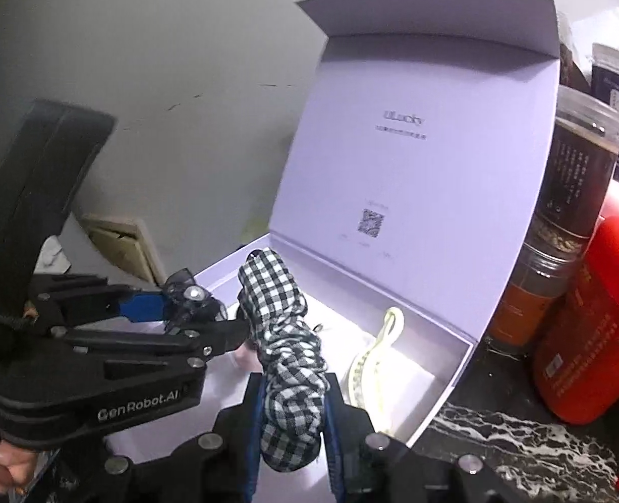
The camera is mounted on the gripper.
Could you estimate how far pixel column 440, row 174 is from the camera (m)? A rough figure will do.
It's roughly 0.20 meters from the lens.

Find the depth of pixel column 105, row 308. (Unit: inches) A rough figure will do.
It's about 6 inches away.

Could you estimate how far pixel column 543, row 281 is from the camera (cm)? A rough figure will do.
Pixel column 543, row 281 sits about 19 centimeters away.

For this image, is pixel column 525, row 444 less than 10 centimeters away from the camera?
no

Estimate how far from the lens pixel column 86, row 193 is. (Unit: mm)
Close to 800 millimeters.

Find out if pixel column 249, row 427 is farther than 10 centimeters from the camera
no

